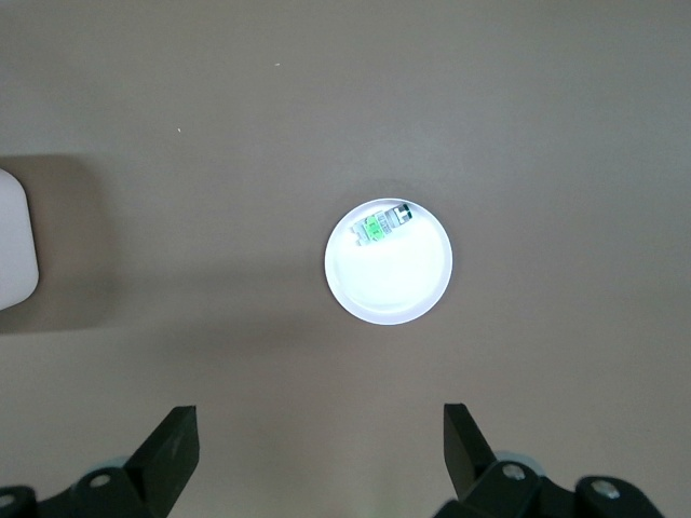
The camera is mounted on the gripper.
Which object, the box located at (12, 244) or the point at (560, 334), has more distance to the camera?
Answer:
the point at (560, 334)
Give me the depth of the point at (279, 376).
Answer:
64.4 cm
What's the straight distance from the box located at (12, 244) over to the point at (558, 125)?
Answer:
77.2 cm
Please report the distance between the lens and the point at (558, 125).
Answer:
59.9 cm
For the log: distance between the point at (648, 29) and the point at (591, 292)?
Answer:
38.1 cm
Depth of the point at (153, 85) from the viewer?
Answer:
58.4 cm
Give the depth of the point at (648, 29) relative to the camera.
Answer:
58.3 cm
